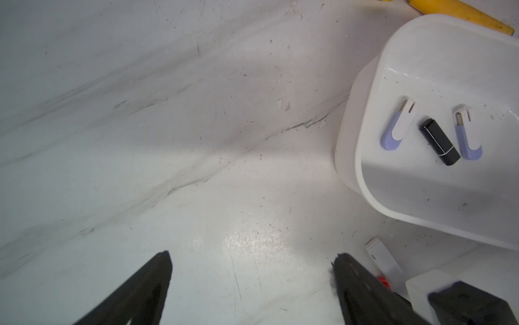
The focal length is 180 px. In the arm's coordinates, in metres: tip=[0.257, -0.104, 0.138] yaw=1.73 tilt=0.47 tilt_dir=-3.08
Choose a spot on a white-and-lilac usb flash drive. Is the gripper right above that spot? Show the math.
White-and-lilac usb flash drive: pixel (402, 119)
Spot straight below the gripper: (251, 204)
Error right in the image ≈ 0.175 m
Error up in the image ≈ 0.093 m
Image right, in the arm's axes = (cos(yaw), sin(yaw)) = (cos(1.73), sin(1.73)) = (-0.159, 0.987)
Image up, in the arm's axes = (-sin(yaw), cos(yaw)) = (-0.987, -0.159)
Move = error right · image right + error up · image up = 0.175 · (-0.159, 0.987) + 0.093 · (-0.987, -0.159) = (-0.120, 0.158) m
Target = tip + move = (0.257, -0.104) + (-0.120, 0.158) = (0.137, 0.054) m
Distance to move = √((-0.120)² + 0.158²) = 0.198 m
Lined up (within 0.02 m)? 0.198 ≥ 0.02, so no
